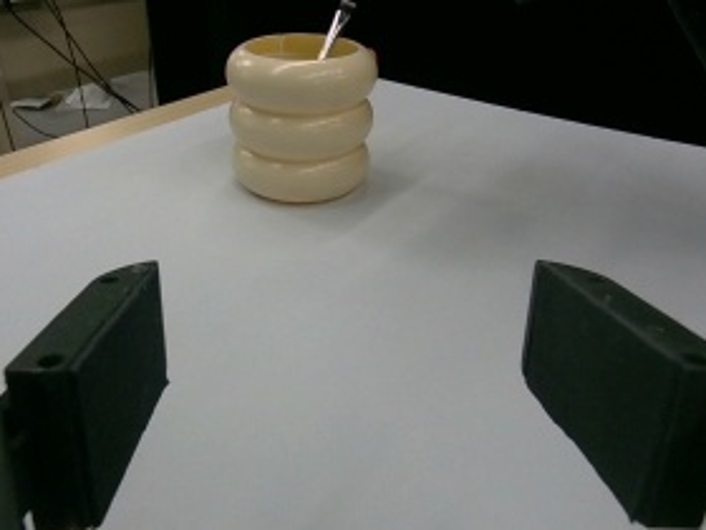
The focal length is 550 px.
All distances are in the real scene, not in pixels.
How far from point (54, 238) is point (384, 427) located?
0.807 feet

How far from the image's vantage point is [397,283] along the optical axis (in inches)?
12.77

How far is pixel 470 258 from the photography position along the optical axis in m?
0.353

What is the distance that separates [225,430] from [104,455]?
163 millimetres

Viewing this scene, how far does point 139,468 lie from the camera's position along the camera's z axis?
209 mm

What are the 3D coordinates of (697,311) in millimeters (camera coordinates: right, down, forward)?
(192, 26, 325)

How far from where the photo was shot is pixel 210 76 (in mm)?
1384

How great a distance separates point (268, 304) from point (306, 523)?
0.127 m

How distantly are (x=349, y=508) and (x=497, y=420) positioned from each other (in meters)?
0.080

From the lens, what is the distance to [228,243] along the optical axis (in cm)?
34.7

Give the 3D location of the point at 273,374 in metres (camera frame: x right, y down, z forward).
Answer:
(-0.038, 0.052, 0.257)

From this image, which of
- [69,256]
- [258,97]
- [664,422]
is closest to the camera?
[664,422]

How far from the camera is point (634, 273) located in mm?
352

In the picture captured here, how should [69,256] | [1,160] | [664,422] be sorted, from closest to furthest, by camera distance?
[664,422] → [69,256] → [1,160]

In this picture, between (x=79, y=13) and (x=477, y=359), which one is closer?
(x=477, y=359)

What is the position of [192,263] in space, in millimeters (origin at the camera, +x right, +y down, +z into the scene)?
(-97, -1, 325)

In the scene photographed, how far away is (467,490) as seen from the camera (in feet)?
0.709

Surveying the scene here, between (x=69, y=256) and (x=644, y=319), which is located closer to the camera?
(x=644, y=319)

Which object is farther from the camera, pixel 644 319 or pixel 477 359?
pixel 477 359

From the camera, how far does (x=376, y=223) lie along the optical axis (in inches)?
14.96

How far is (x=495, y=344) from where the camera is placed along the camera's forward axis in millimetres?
287

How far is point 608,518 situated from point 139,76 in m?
1.872

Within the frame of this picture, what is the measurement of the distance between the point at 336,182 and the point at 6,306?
0.726 ft
